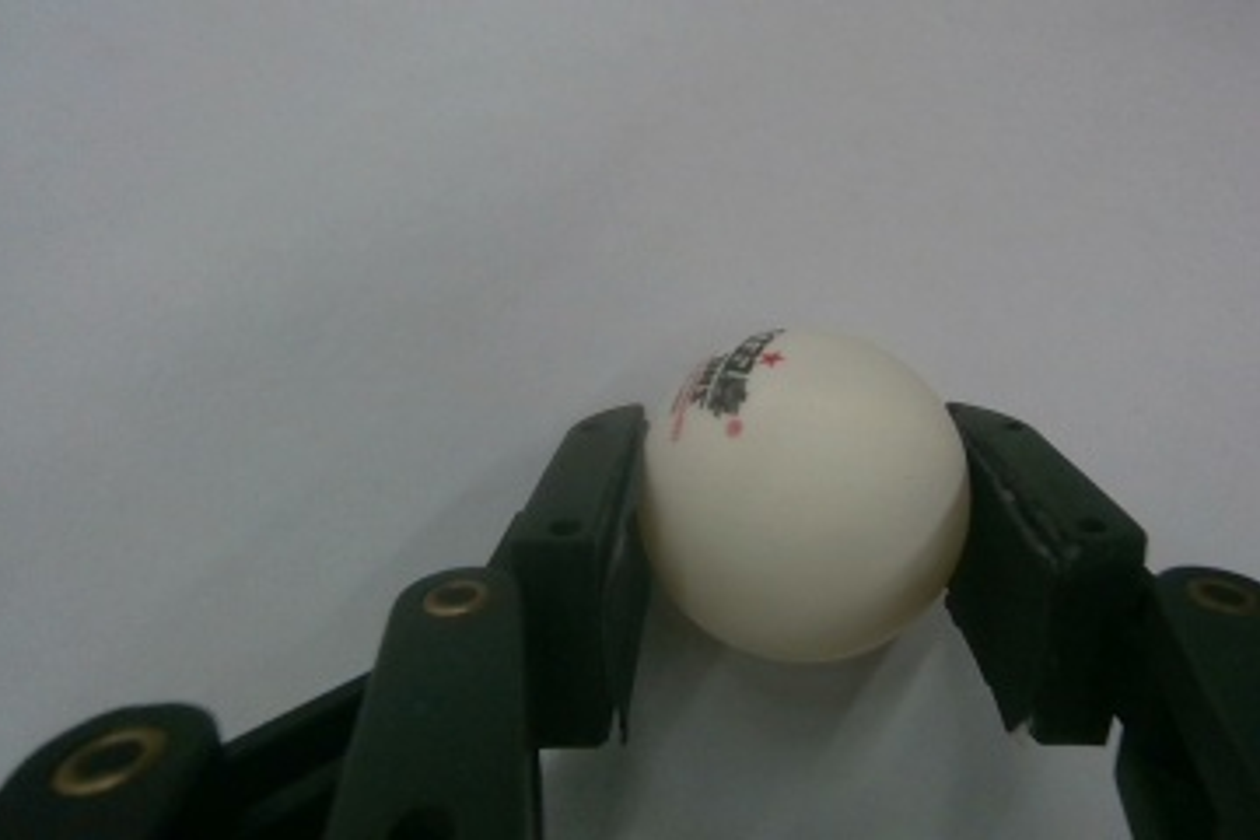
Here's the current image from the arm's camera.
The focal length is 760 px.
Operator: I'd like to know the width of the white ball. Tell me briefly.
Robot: The white ball: about 1.2 inches.
